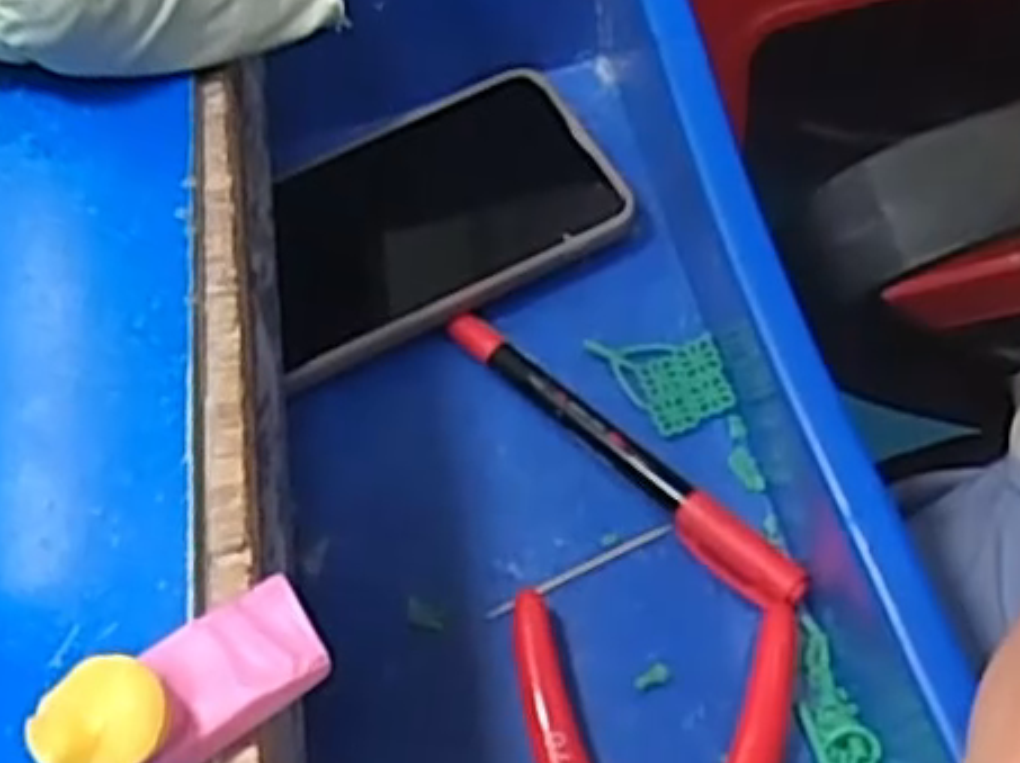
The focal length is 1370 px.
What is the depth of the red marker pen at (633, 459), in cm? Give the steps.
Opposite edges: (447, 332), (801, 604)
Physical size across the line of sight: about 13.0 cm
Size in the image = sqrt((801 - 447)^2 + (604 - 332)^2) = 446 px
Distance = focal length * physical size / size in the image = 1370 * 13.0 / 446 = 39.9 cm
